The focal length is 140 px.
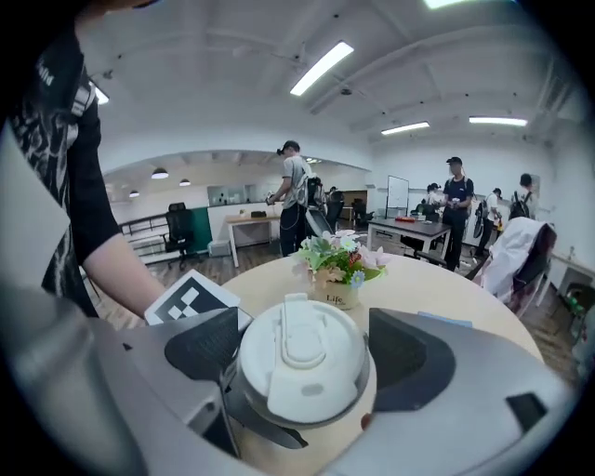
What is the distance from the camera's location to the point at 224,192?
3.37m

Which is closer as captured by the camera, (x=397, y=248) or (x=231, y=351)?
(x=231, y=351)

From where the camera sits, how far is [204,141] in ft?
7.47

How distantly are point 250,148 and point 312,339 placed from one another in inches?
142.50

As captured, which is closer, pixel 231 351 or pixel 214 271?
pixel 231 351

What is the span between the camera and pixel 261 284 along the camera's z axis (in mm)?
465

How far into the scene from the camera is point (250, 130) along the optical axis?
8.588 feet

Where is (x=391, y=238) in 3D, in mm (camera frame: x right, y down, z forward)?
(2510, -51, 3487)

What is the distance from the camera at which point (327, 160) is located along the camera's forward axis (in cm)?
372.5

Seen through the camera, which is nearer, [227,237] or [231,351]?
[231,351]

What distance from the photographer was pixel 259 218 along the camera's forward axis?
225.4cm

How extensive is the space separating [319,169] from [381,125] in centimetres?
244.2

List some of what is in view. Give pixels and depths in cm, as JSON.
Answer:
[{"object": "white lid", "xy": [298, 344], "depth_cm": 6.3}]

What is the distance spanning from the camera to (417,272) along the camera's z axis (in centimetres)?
47.0

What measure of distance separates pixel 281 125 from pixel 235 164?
1634 mm

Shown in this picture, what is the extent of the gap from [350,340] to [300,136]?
163.75 inches

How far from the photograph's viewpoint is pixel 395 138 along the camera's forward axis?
11.898 ft

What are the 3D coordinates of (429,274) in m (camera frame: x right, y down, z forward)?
(0.521, 0.139, 0.440)
